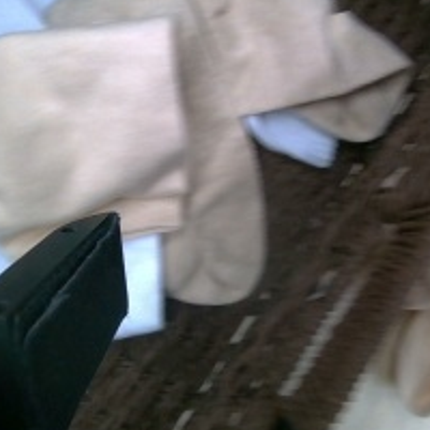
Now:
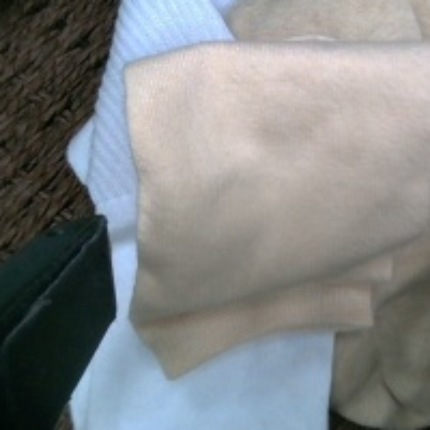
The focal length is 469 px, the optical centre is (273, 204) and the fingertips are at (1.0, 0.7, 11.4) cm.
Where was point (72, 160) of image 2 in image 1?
out of view
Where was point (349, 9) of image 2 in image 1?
out of view
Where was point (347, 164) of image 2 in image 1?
[119, 106]
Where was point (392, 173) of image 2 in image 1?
[148, 107]
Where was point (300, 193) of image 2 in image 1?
[93, 131]
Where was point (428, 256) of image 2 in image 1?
[230, 174]
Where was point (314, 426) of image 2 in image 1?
[148, 303]
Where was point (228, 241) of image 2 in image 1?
[48, 171]
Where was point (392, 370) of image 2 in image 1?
[213, 261]
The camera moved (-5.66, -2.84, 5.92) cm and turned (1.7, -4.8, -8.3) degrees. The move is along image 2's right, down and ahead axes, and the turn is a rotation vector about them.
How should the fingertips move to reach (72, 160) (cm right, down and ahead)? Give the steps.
Same point in image 1: out of view, so can't triangulate
Depth ≈ 16.4 cm
Right of the camera = (x − centre x) × depth / focal length = (72 − 273) × 16.4 / 469 = -7.0 cm
Down from the camera = (y − centre y) × depth / focal length = (160 − 204) × 16.4 / 469 = -1.5 cm
From the fingertips = (right, down, depth) − fingertips = (-7.0, -1.5, 16.4) − (1.0, 0.7, 11.4) = (-8.0, -2.2, 5.0) cm
Between the fingers? no
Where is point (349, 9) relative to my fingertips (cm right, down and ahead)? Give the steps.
Same point in image 1: out of view, so can't triangulate
Depth ≈ 15.4 cm
Right of the camera = (x − centre x) × depth / focal length = (349 − 273) × 15.4 / 469 = 2.5 cm
Down from the camera = (y − centre y) × depth / focal length = (9 − 204) × 15.4 / 469 = -6.4 cm
From the fingertips = (right, down, depth) − fingertips = (2.5, -6.4, 15.4) − (1.0, 0.7, 11.4) = (1.5, -7.1, 4.0) cm
Between the fingers? no
